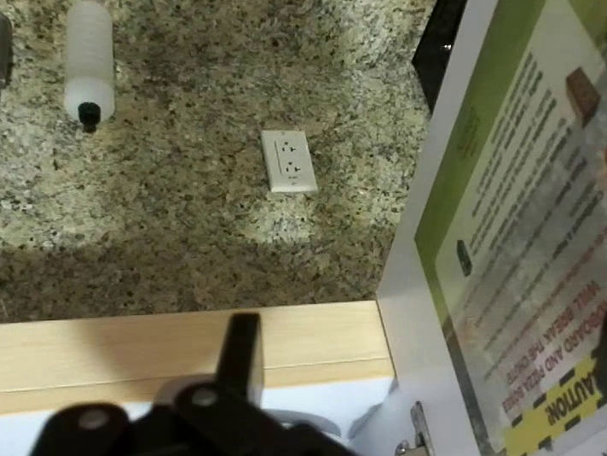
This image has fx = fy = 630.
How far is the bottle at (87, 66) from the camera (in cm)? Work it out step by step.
True size ≈ 5.7 cm
Opposite edges: (66, 66), (112, 66)
Size in pixels = 112 − 66 = 46 px
Distance = focal length × true size ÷ size in pixels = 630 × 5.7 ÷ 46 = 78.1 cm
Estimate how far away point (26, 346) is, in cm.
41.5
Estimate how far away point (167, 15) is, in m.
0.91
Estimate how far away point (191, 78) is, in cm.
95.0
